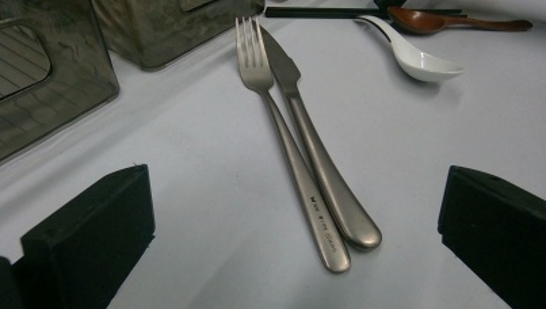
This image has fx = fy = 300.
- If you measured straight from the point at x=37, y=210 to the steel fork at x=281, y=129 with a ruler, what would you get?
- 133 millimeters
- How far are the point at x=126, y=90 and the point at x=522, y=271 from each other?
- 216 millimeters
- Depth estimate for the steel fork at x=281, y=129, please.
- 184 millimeters
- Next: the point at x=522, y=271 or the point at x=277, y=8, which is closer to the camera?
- The point at x=522, y=271
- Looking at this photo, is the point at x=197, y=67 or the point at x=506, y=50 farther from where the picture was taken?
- The point at x=506, y=50
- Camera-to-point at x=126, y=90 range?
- 199 millimeters
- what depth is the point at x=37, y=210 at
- 137 millimeters
